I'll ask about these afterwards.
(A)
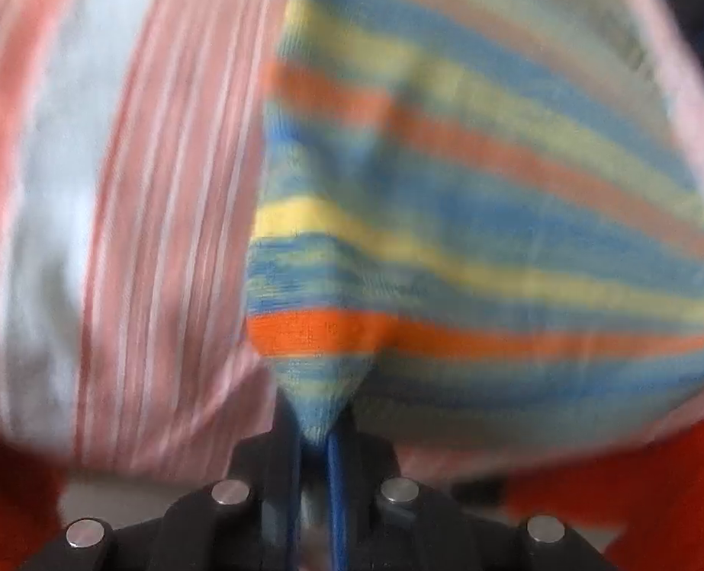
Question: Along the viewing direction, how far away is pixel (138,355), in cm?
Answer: about 11.2 cm

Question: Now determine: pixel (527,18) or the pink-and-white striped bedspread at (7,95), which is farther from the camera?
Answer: pixel (527,18)

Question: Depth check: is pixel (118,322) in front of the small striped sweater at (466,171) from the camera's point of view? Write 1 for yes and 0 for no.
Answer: 1

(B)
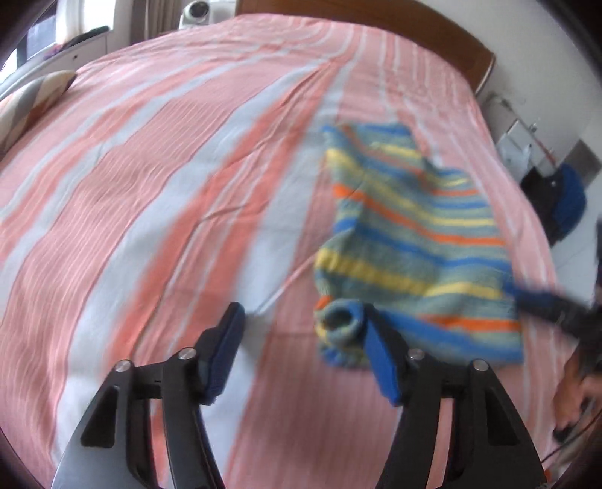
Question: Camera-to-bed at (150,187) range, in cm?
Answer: about 14.9 cm

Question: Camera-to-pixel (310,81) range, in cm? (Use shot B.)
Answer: about 34.1 cm

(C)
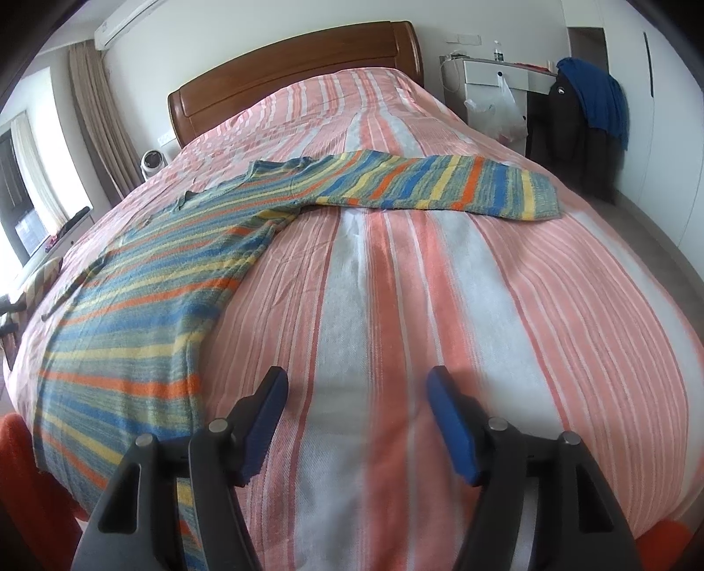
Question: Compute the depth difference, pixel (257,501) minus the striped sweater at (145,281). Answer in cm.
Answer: about -12.2 cm

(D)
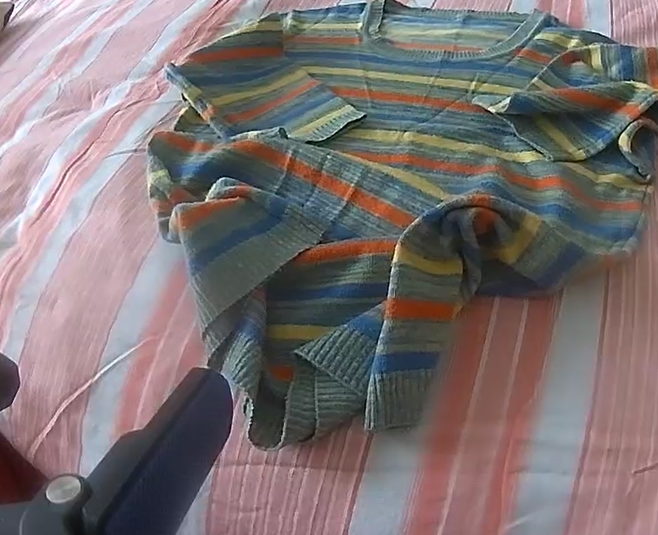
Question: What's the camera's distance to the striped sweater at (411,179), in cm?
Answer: about 32.4 cm

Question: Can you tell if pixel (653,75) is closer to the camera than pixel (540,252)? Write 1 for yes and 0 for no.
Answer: 0

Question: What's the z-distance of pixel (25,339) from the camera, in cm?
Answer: about 35.4 cm

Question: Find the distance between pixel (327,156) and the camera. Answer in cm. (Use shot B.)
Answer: about 21.8 cm

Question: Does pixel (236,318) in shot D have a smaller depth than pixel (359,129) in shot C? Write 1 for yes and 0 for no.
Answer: 1

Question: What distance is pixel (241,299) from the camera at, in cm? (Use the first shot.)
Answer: about 12.9 cm

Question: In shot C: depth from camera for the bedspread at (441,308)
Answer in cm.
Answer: about 13.4 cm

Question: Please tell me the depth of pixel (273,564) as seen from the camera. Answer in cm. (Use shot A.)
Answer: about 6.4 cm

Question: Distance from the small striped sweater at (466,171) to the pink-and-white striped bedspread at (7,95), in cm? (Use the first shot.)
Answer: about 15.7 cm

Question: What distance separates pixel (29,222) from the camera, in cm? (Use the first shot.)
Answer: about 9.9 cm

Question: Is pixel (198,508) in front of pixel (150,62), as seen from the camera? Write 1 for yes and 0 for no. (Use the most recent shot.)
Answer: 1

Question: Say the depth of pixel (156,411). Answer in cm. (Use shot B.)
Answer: about 8.3 cm

